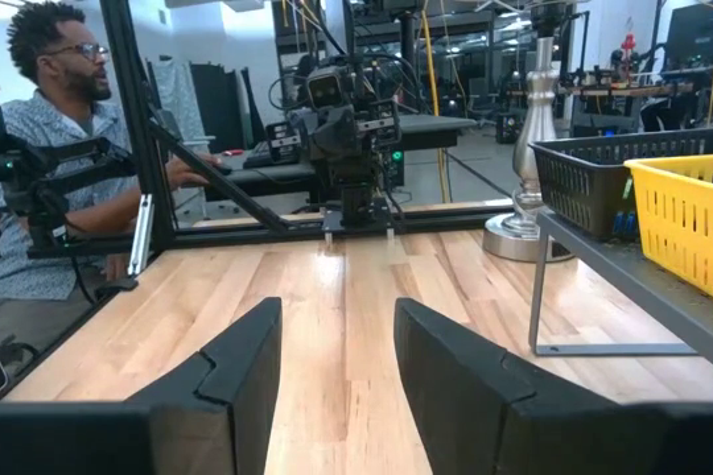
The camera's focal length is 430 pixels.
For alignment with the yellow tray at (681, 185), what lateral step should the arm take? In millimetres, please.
171 millimetres to the right

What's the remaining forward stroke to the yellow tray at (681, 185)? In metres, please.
~0.105 metres

